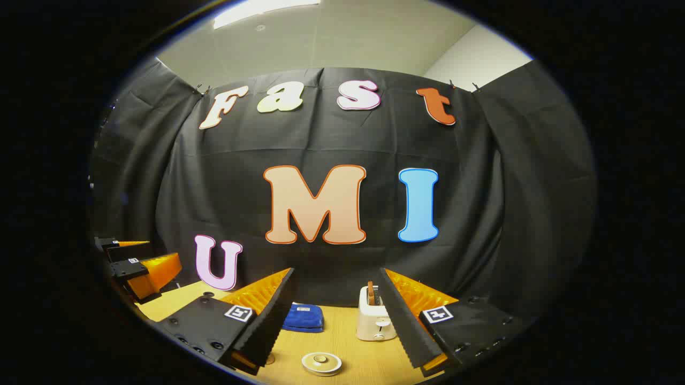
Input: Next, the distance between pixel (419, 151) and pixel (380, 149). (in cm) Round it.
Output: about 17 centimeters
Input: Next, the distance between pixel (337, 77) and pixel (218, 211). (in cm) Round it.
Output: about 97 centimeters
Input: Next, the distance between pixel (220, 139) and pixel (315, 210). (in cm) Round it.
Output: about 56 centimeters
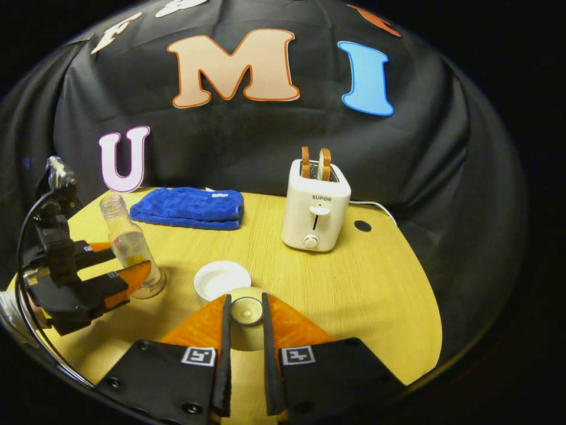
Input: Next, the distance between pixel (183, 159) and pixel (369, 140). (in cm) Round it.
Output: about 62 centimeters
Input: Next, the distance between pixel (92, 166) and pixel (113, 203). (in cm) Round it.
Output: about 60 centimeters
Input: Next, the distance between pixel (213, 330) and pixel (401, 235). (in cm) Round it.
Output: about 59 centimeters
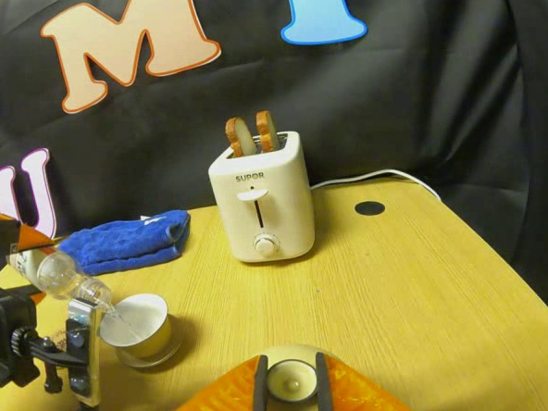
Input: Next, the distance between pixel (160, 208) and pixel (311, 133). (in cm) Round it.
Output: about 41 centimeters
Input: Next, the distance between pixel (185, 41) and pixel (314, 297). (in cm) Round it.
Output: about 59 centimeters
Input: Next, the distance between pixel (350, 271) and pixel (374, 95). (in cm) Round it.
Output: about 40 centimeters
